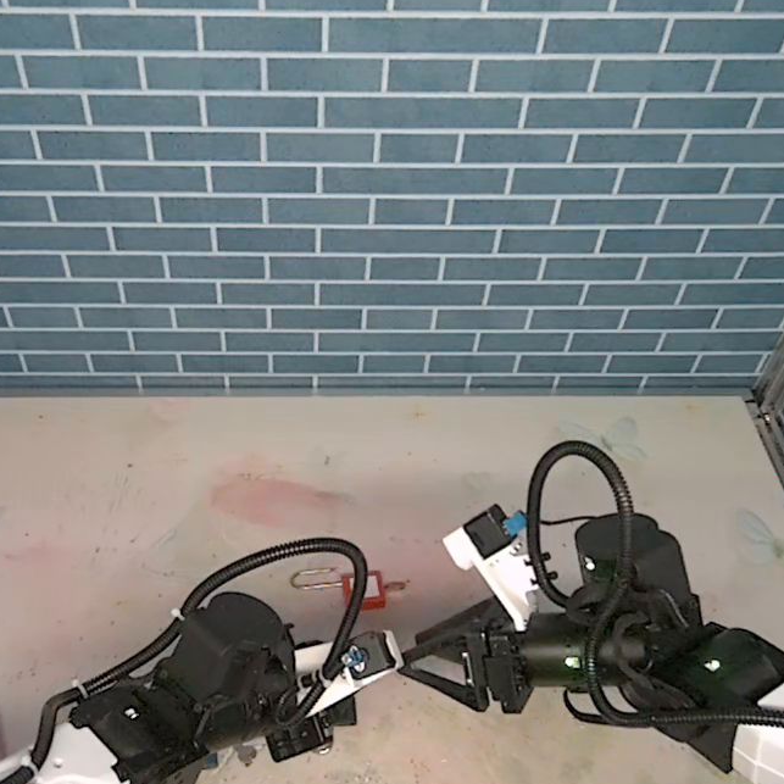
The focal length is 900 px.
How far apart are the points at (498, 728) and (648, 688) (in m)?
0.362
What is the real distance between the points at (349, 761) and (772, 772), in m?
0.451
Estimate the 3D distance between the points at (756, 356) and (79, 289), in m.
0.916
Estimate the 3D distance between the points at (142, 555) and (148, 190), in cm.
42.4
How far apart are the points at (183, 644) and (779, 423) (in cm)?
101.4
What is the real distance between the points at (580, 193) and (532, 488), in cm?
52.9
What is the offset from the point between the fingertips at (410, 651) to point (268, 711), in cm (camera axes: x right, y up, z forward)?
-11.5, -3.6, -5.1
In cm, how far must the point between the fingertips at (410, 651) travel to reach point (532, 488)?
18.2
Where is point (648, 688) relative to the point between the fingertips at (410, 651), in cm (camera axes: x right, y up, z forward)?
14.0, 0.6, -15.1
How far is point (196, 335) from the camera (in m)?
1.197
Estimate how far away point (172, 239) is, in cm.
108.2
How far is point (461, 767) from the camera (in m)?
0.908
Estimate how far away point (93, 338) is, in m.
1.201
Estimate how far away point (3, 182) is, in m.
1.020
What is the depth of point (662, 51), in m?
0.913
